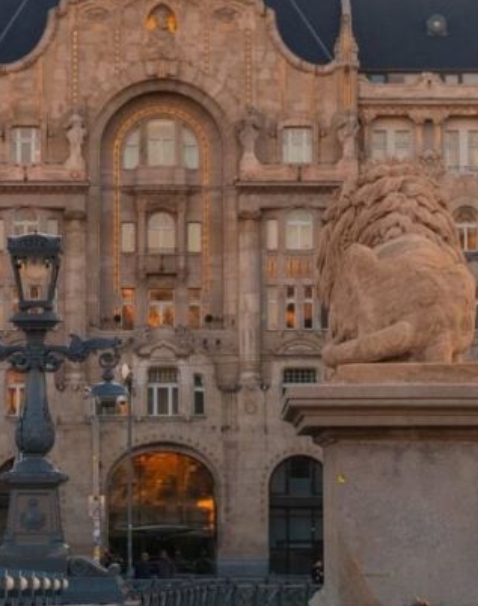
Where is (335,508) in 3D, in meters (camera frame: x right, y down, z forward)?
(0.74, 1.59, 19.21)

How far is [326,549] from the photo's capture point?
19917 millimetres

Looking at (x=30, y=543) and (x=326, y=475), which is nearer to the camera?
(x=326, y=475)

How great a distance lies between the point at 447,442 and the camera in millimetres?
19045

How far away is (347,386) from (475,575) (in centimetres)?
179

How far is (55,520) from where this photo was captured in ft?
85.7

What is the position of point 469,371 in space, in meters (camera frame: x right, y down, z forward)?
(1.78, 0.53, 19.31)

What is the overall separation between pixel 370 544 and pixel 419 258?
2.30 meters

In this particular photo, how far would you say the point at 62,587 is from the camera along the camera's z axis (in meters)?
19.9

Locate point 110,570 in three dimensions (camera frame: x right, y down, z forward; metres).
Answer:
(-1.21, 2.52, 23.39)

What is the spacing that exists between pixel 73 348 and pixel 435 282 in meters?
9.96

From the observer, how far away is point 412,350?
767 inches

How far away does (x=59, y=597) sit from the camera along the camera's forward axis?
19.7m

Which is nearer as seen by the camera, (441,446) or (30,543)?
(441,446)

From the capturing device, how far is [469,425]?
18.9 m

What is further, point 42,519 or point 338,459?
point 42,519

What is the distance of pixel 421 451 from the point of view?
62.4 ft

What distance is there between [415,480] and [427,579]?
30.2 inches

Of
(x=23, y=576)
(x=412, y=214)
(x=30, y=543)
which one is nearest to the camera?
(x=23, y=576)

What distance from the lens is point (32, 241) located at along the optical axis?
27278 millimetres

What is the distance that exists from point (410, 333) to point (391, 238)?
941 mm

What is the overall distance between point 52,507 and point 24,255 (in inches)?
114

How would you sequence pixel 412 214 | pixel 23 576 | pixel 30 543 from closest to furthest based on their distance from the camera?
pixel 23 576
pixel 412 214
pixel 30 543
